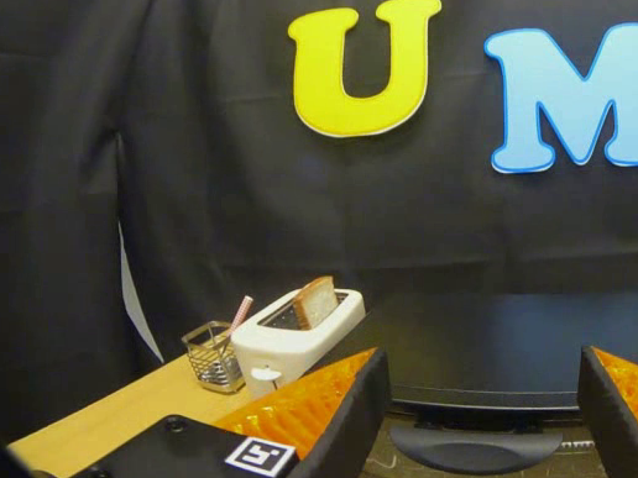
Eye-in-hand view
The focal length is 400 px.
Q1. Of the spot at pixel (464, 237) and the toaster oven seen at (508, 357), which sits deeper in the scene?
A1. The spot at pixel (464, 237)

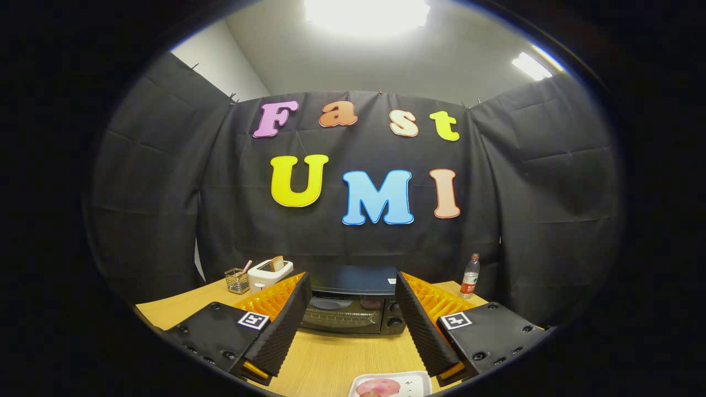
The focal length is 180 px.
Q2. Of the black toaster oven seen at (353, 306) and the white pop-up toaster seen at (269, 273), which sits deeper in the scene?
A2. The white pop-up toaster

